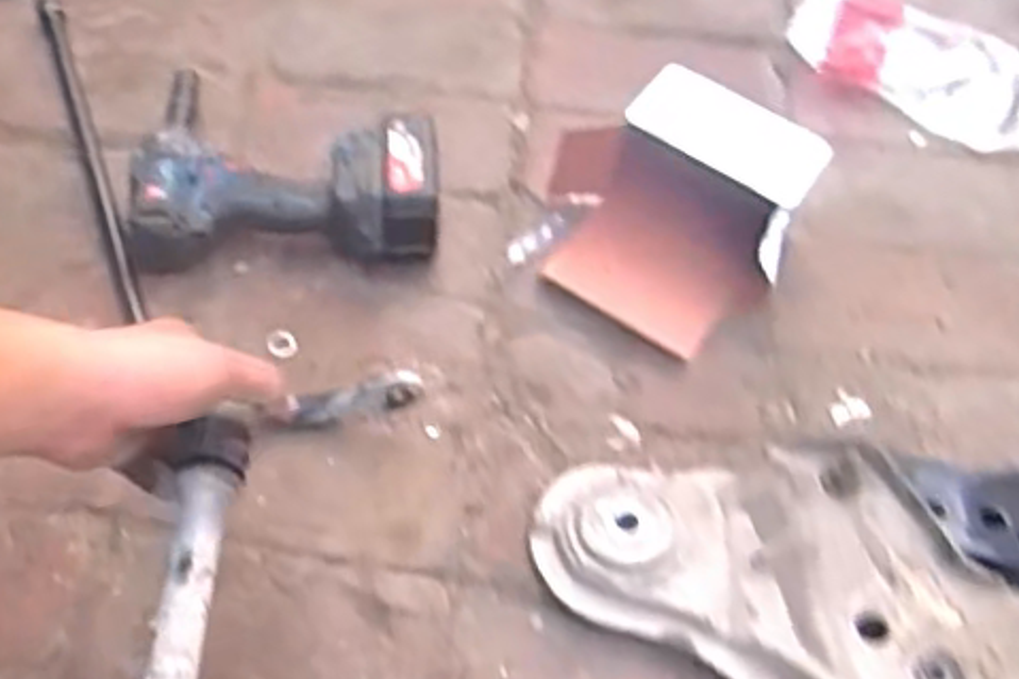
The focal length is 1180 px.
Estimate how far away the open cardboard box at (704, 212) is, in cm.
93.1
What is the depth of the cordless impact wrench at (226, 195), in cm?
99.4
